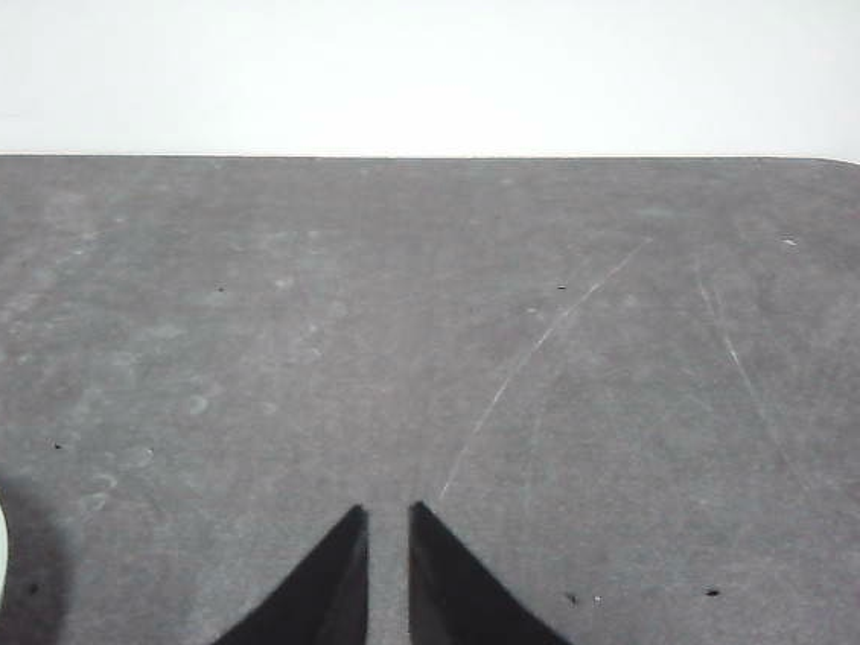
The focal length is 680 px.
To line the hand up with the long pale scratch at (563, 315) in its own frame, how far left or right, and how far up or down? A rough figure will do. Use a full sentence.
The alignment correction needed for the long pale scratch at (563, 315) in the tool frame is 113 millimeters right and 57 millimeters down.

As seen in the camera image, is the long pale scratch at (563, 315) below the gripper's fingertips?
No.

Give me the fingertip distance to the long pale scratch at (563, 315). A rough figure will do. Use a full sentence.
The long pale scratch at (563, 315) is located 335 millimeters from the end effector's fingertips.

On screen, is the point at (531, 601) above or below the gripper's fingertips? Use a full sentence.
In the photo, the point at (531, 601) is below the gripper's fingertips.

